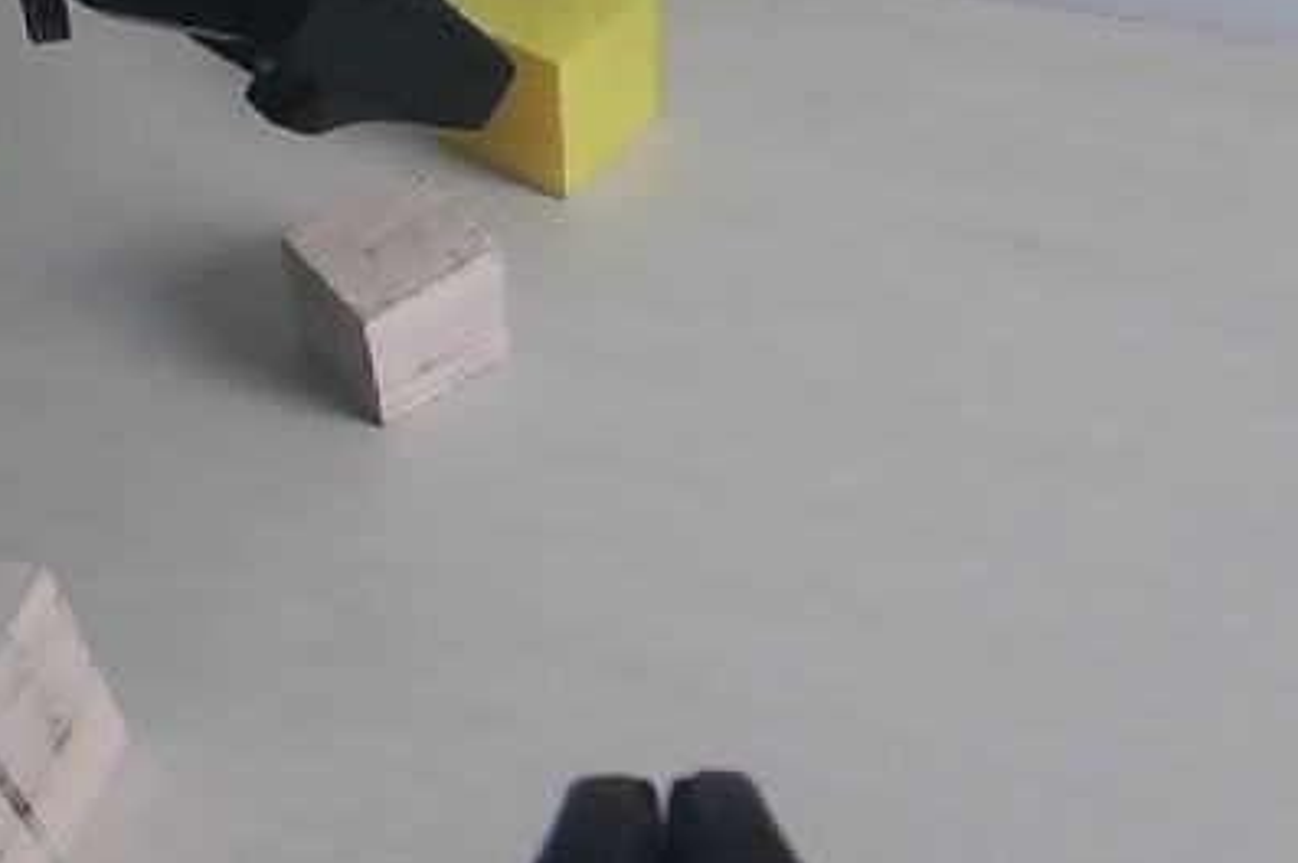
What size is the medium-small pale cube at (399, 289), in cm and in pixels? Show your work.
Physical size ≈ 6.7 cm
Endpoints: (350, 198), (453, 388)
Apparent size = √((453 - 350)² + (388 - 198)²) = 216 px
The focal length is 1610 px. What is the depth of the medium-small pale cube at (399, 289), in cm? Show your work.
Depth = focal length · physical size / apparent size = 1610 · 6.7 / 216 = 49.9 cm
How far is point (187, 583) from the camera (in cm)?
47.3
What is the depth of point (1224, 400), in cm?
51.5
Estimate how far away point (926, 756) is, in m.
0.435
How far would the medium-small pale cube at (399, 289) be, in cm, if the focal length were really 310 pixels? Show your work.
Depth = focal length · physical size / apparent size = 310 · 6.7 / 216 = 9.6 cm
